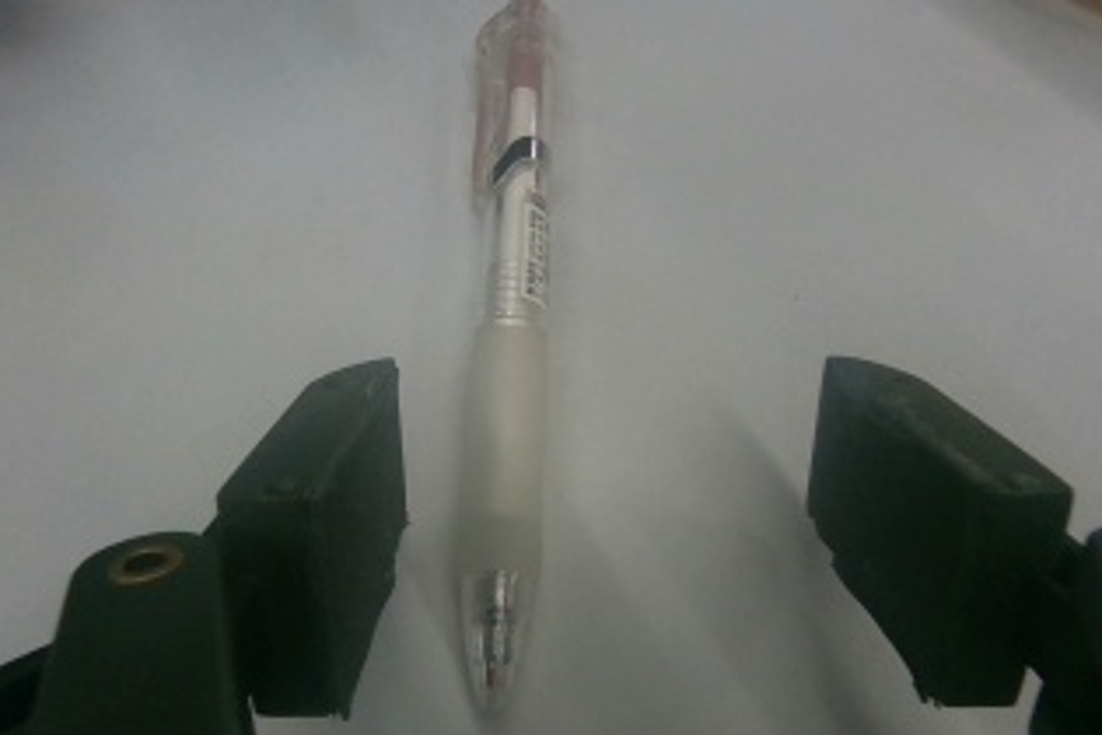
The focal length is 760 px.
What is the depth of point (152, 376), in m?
0.13
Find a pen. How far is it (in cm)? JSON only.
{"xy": [498, 523], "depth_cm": 10.2}
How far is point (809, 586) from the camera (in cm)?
10.7
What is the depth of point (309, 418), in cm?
8.2
